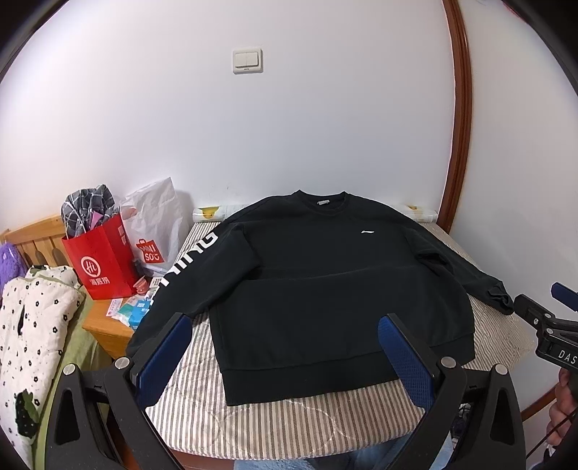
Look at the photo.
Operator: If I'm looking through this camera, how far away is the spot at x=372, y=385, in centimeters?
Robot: Approximately 25.4 cm.
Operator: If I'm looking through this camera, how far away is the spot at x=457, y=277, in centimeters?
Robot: Approximately 39.8 cm.
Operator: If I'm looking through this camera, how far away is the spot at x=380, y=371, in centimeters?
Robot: Approximately 25.9 cm.
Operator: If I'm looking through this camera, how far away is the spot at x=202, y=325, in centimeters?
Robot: Approximately 35.3 cm.
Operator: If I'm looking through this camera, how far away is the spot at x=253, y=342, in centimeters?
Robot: Approximately 31.7 cm.
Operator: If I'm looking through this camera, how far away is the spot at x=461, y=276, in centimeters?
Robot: Approximately 40.5 cm.
